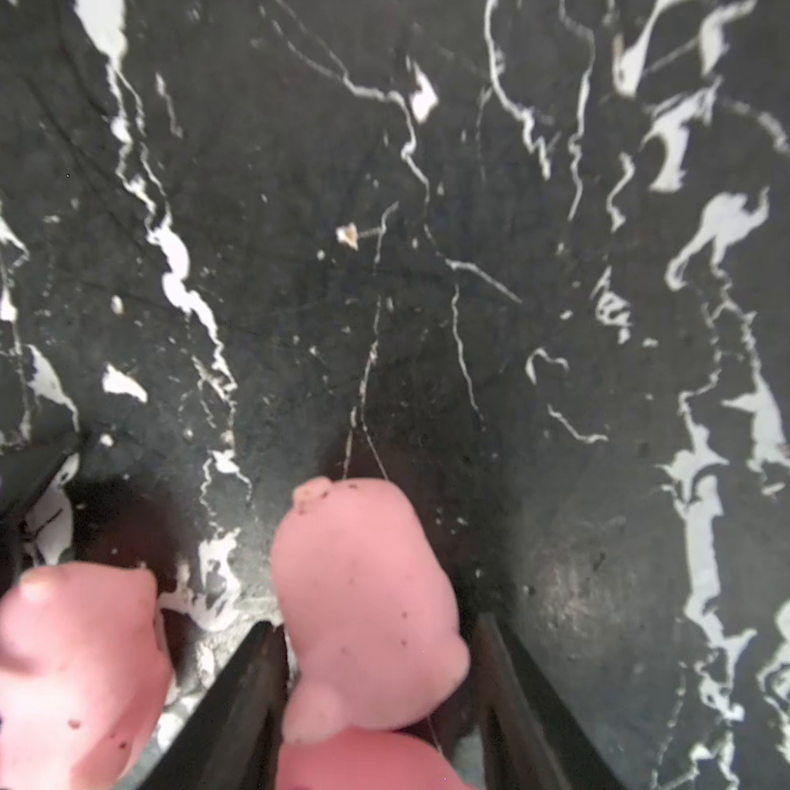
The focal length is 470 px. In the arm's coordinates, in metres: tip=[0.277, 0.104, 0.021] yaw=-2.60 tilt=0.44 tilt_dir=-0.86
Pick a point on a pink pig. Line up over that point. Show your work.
Pink pig: at (357, 574)
Going straight down, the gripper lands at: (385, 643)
Error right in the picture ≈ -0.004 m
Error up in the picture ≈ 0.018 m
Picture right, in the arm's axes = (cos(yaw), sin(yaw)) = (cos(-2.60), sin(-2.60)) = (-0.857, -0.516)
Picture up, in the arm's axes = (-sin(yaw), cos(yaw)) = (0.516, -0.857)
Move = error right · picture right + error up · picture up = -0.004 · (-0.857, -0.516) + 0.018 · (0.516, -0.857) = (0.013, -0.013) m
Target = tip + move = (0.277, 0.104) + (0.013, -0.013) = (0.290, 0.091) m
Length of the move = √(0.013² + (-0.013)²) = 0.018 m
Lined up to begin with (within 0.02 m)? 0.018 < 0.02, so yes
